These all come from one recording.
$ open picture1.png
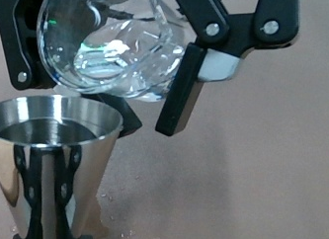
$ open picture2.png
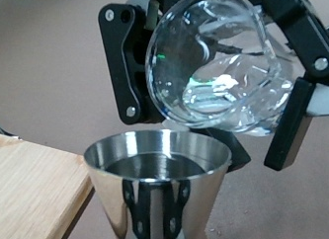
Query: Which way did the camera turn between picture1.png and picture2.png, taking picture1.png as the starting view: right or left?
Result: left
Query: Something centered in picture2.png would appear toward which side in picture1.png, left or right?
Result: left
